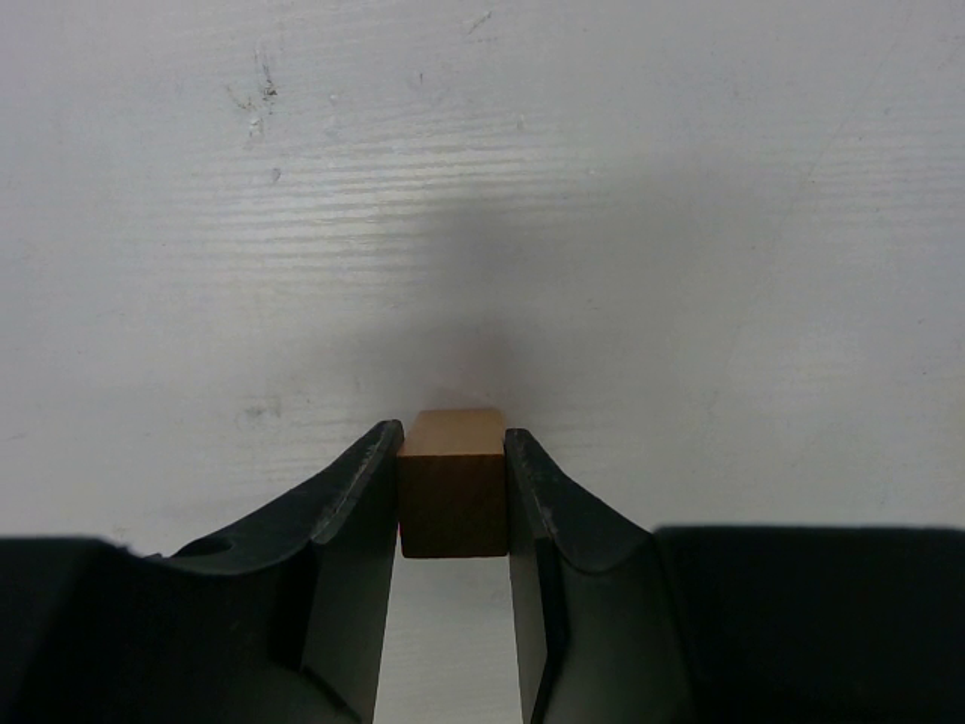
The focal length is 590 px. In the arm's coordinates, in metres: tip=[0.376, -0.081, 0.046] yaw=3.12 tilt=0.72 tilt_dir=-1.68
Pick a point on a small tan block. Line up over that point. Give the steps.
Small tan block: at (450, 456)
Spot straight below the gripper: (454, 438)
Gap right in the picture ≈ -0.001 m
Gap up in the picture ≈ 0.001 m
Picture right, in the arm's axes = (cos(yaw), sin(yaw)) = (cos(3.12), sin(3.12)) = (-1.000, 0.022)
Picture up, in the arm's axes = (-sin(yaw), cos(yaw)) = (-0.022, -1.000)
Move = gap right · picture right + gap up · picture up = -0.001 · (-1.000, 0.022) + 0.001 · (-0.022, -1.000) = (0.001, -0.001) m
New position = tip + move = (0.376, -0.081) + (0.001, -0.001) = (0.377, -0.082) m
Length of the move = √(0.001² + (-0.001)²) = 0.001 m
Lined up before moving (within 0.02 m)? 0.001 < 0.02, so yes
